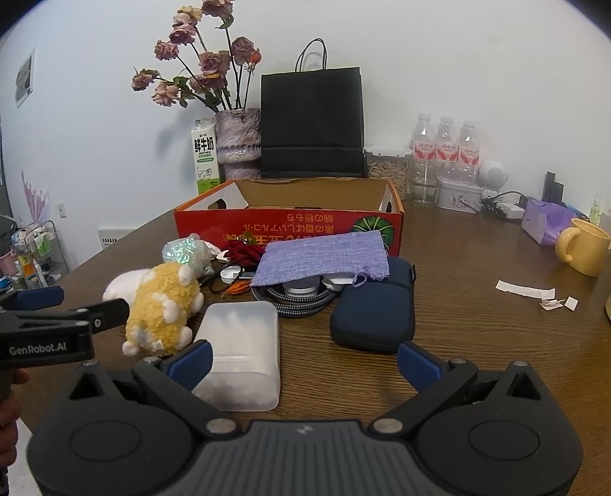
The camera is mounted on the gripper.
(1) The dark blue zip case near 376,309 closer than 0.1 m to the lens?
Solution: No.
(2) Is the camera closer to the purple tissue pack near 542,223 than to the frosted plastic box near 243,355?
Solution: No.
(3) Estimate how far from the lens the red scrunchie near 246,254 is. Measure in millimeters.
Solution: 345 mm.
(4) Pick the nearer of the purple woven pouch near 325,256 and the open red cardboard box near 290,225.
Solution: The purple woven pouch.
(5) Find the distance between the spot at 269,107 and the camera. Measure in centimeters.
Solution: 61.9 cm.
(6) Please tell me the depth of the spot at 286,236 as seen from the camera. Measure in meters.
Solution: 0.378 m.
